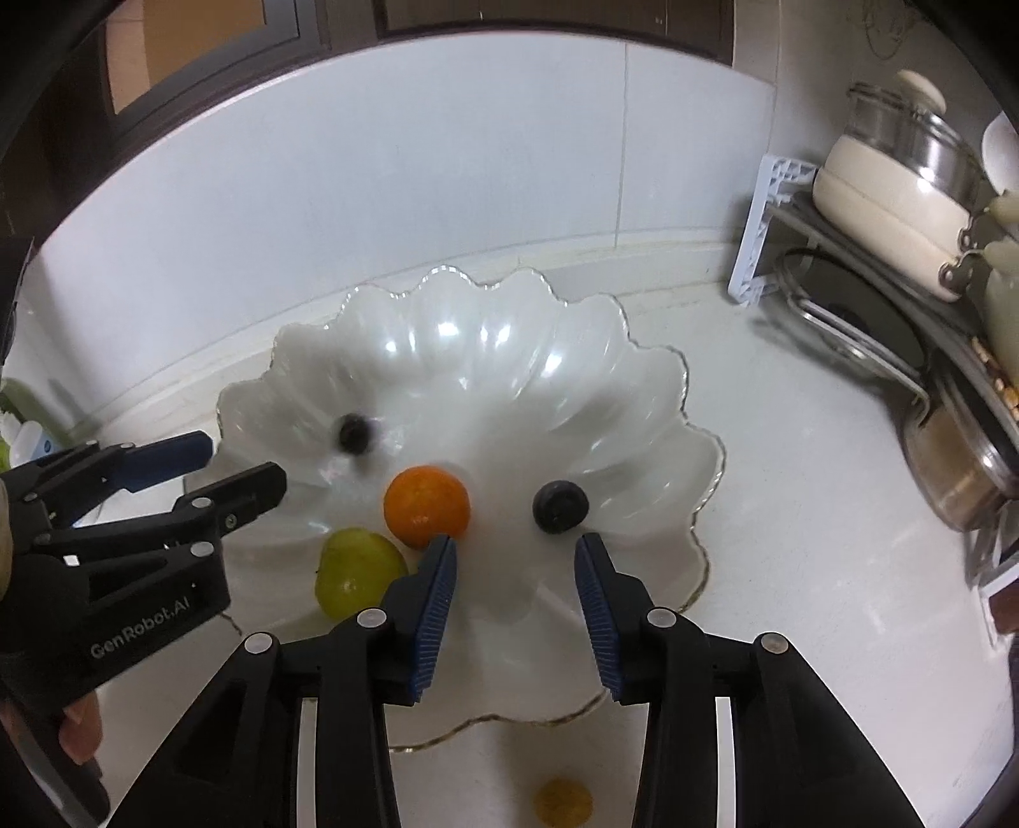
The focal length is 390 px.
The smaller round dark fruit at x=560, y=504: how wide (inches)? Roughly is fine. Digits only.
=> 1
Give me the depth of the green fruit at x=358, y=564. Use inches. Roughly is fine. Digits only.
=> 6
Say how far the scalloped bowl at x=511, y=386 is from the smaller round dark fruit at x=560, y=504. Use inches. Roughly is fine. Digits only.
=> 4
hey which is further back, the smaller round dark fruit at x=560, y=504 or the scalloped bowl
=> scalloped bowl
